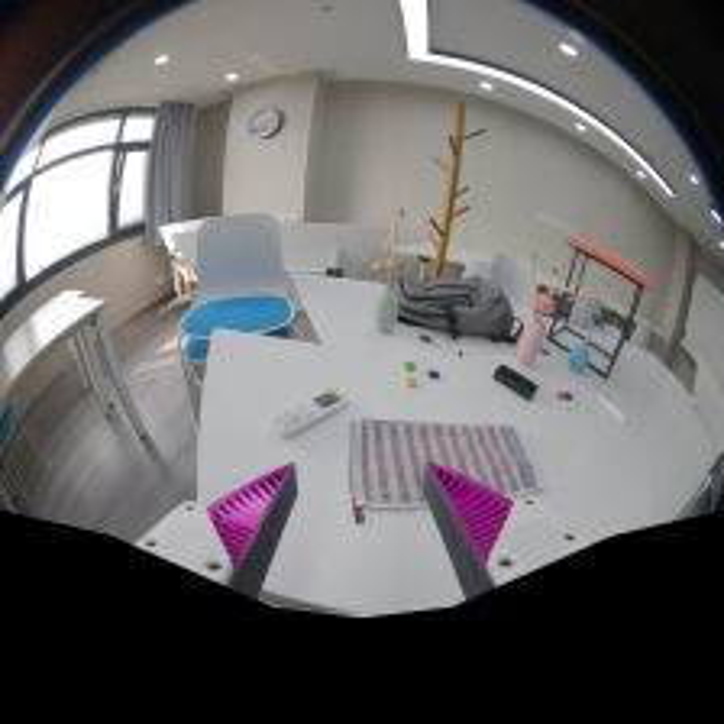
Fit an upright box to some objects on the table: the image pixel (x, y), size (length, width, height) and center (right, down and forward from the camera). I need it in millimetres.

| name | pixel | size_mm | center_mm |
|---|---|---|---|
| white remote control | [324, 405] | [162, 54, 28] | [-98, 100, 530] |

